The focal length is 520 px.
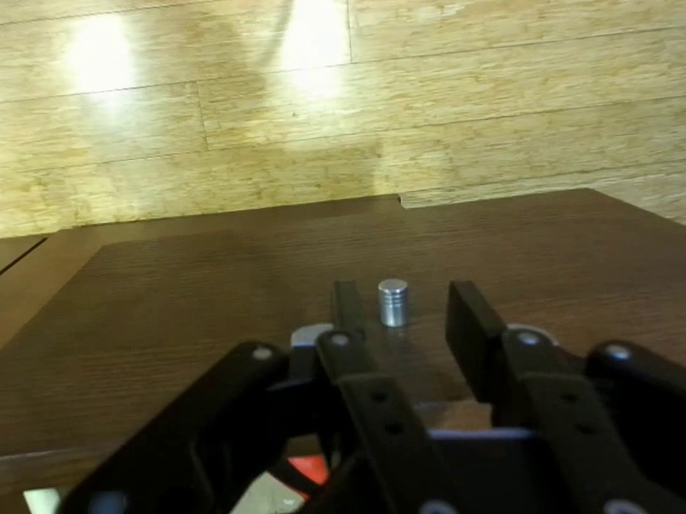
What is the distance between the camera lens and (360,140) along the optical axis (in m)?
1.137

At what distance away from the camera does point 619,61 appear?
1.164 metres

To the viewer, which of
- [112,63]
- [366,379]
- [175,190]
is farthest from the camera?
[175,190]

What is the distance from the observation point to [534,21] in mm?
1103

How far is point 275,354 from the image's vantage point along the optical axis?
4.67 inches

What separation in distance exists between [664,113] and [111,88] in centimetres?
119.9

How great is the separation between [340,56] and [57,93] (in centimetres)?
57.2

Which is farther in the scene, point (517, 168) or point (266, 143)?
point (517, 168)

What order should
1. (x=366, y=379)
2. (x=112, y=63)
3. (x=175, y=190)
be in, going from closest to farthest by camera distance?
1. (x=366, y=379)
2. (x=112, y=63)
3. (x=175, y=190)

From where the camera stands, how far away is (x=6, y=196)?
1069 mm

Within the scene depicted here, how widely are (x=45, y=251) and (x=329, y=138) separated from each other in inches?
24.00

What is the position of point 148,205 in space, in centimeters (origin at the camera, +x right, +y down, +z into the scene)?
(-42.4, -11.3, 111.7)

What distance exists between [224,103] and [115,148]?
24.7 centimetres

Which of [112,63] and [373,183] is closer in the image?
[112,63]

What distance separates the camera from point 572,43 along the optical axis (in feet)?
3.717

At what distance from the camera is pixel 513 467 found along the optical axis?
0.090 meters

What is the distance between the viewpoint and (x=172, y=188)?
3.649 ft

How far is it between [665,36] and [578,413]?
133.5cm

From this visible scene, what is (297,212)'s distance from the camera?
1.107 metres

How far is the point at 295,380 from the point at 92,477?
1.87 inches

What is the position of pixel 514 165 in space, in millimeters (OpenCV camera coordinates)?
(385, -206, 1216)

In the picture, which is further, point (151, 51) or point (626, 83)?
point (626, 83)

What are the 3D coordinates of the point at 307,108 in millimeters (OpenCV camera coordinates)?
(-75, -311, 1093)
